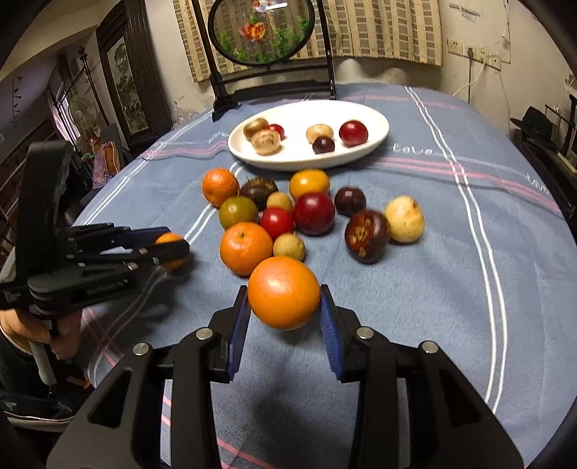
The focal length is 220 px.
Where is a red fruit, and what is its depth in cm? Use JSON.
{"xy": [313, 212], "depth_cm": 18.5}
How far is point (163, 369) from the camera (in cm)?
5.8
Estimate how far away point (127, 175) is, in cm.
40.9
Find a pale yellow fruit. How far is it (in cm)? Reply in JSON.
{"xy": [403, 214], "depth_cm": 16.0}
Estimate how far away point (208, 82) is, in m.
1.170
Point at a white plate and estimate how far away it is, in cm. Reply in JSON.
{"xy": [285, 116], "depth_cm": 39.8}
